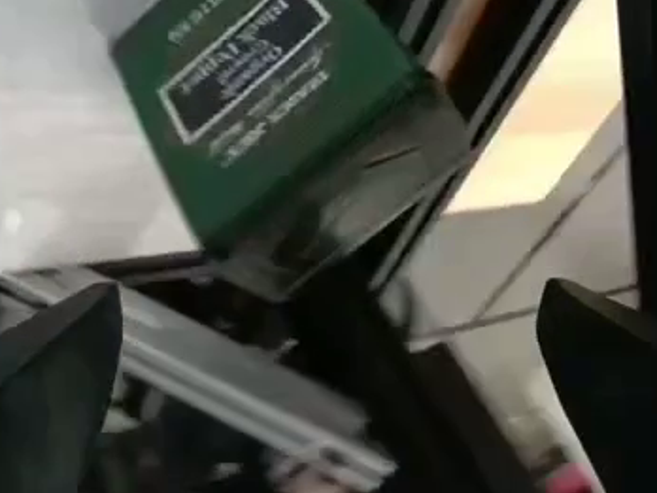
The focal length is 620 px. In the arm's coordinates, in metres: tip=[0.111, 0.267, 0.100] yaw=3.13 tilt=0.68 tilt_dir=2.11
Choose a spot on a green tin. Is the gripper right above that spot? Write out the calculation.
Green tin: pixel (289, 91)
Where the gripper would land: (198, 44)
Offset right in the image ≈ 0.014 m
Offset up in the image ≈ 0.001 m
Image right, in the arm's axes = (cos(yaw), sin(yaw)) = (cos(3.13), sin(3.13)) = (-1.000, 0.012)
Image up, in the arm's axes = (-sin(yaw), cos(yaw)) = (-0.012, -1.000)
Move = offset right * image right + offset up * image up = 0.014 * (-1.000, 0.012) + 0.001 * (-0.012, -1.000) = (-0.014, -0.001) m
Goal = tip + move = (0.111, 0.267) + (-0.014, -0.001) = (0.097, 0.266) m
Distance to move = sqrt((-0.014)^2 + (-0.001)^2) = 0.014 m
Lined up (within 0.02 m)? 0.014 < 0.02, so yes
